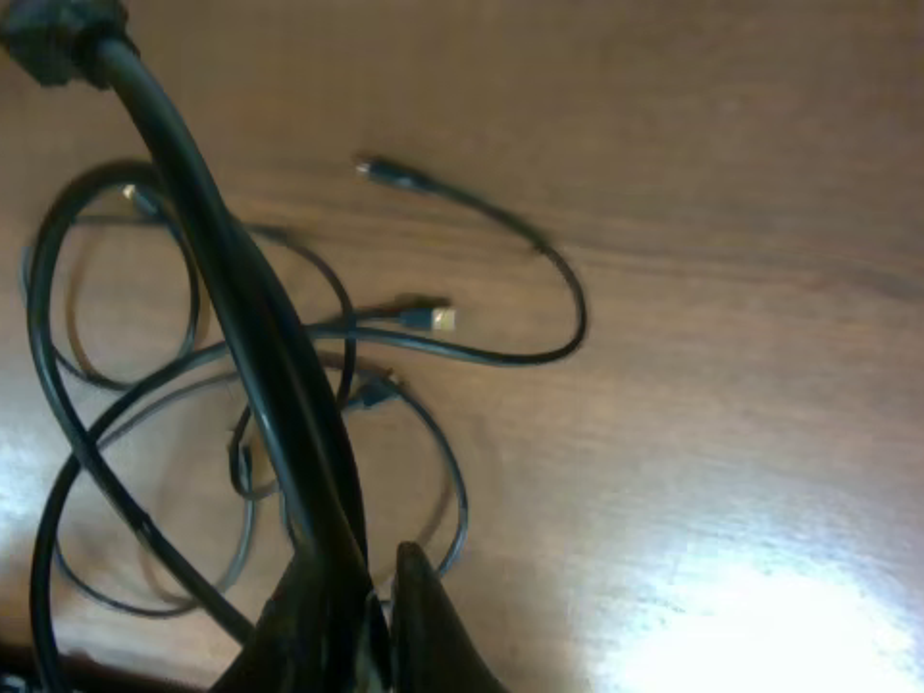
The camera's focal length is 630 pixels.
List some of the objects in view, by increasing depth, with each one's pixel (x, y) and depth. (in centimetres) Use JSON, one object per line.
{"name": "black plastic part", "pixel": [414, 318], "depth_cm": 37.9}
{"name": "black plastic part", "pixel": [380, 170], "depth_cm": 38.0}
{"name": "black plastic part", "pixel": [376, 391], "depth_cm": 38.5}

